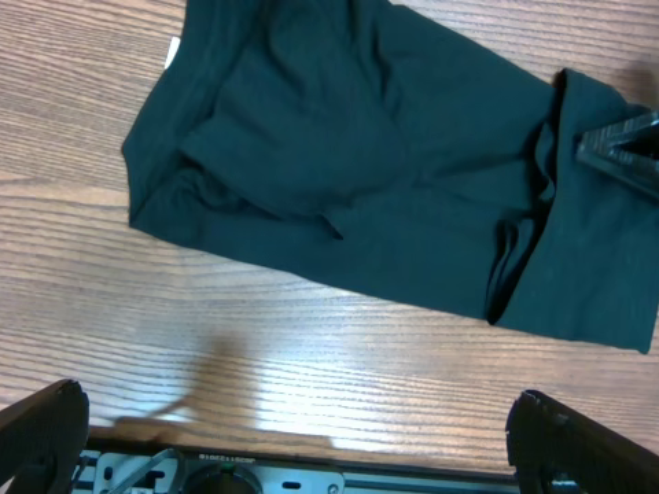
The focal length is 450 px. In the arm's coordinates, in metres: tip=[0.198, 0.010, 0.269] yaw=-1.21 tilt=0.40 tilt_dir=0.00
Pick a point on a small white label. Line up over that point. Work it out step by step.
Small white label: pixel (176, 40)
Where the gripper would land: (250, 260)
Offset right in the image ≈ -0.057 m
Offset up in the image ≈ 0.174 m
Image right, in the arm's axes = (cos(yaw), sin(yaw)) = (cos(-1.21), sin(-1.21)) = (0.353, -0.936)
Image up, in the arm's axes = (-sin(yaw), cos(yaw)) = (0.936, 0.353)
Move = offset right * image right + offset up * image up = -0.057 * (0.353, -0.936) + 0.174 * (0.936, 0.353) = (0.143, 0.115) m
Goal = tip + move = (0.198, 0.010) + (0.143, 0.115) = (0.341, 0.125) m
Length of the move = sqrt(0.143^2 + 0.115^2) = 0.184 m
Lined up already (within 0.02 m)? 0.184 >= 0.02, so no
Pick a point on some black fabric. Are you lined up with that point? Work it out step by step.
Black fabric: pixel (349, 148)
Where the gripper would land: (250, 260)
Offset right in the image ≈ 0.083 m
Offset up in the image ≈ 0.093 m
Image right, in the arm's axes = (cos(yaw), sin(yaw)) = (cos(-1.21), sin(-1.21)) = (0.353, -0.936)
Image up, in the arm's axes = (-sin(yaw), cos(yaw)) = (0.936, 0.353)
Move = offset right * image right + offset up * image up = 0.083 * (0.353, -0.936) + 0.093 * (0.936, 0.353) = (0.116, -0.045) m
Goal = tip + move = (0.198, 0.010) + (0.116, -0.045) = (0.314, -0.035) m
Length of the move = sqrt(0.116^2 + (-0.045)^2) = 0.124 m
Lined up (within 0.02 m)? 0.124 >= 0.02, so no
